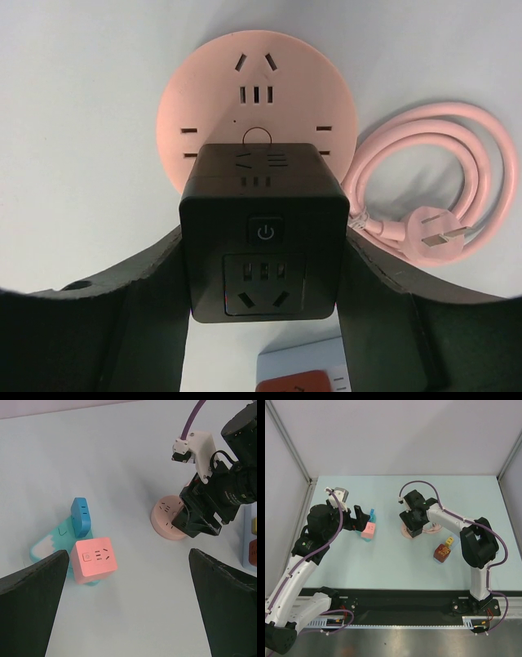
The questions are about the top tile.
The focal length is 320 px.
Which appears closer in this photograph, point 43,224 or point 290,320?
point 290,320

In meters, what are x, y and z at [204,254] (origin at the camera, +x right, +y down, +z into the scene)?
(-0.021, 0.020, 0.111)

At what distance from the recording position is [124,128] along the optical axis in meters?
0.184

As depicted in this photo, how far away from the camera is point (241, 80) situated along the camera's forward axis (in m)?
0.151

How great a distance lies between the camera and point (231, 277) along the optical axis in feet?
0.378

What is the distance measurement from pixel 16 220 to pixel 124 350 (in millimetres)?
195

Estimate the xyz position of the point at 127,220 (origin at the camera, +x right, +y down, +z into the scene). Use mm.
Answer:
(-90, 15, 210)

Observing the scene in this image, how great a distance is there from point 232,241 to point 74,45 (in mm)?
142

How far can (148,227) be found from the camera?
0.212 meters

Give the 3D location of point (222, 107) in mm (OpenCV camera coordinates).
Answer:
(-21, -44, 156)

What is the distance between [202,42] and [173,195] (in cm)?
9.1

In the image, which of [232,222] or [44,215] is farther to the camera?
[44,215]

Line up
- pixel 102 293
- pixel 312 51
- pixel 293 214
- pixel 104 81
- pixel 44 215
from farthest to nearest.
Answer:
1. pixel 44 215
2. pixel 104 81
3. pixel 312 51
4. pixel 293 214
5. pixel 102 293

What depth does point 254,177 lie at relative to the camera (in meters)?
0.121

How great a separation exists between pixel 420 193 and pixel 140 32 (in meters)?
0.190

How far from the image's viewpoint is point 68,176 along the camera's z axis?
0.196 metres

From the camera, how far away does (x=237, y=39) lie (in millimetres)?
144

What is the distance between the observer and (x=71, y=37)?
0.164 m

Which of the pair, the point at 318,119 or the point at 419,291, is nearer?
the point at 419,291

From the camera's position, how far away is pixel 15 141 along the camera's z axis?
0.186 m

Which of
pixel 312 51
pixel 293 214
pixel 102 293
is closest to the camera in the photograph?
pixel 102 293

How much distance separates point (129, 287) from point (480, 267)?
25.1 cm

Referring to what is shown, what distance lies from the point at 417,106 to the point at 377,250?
4.59 inches
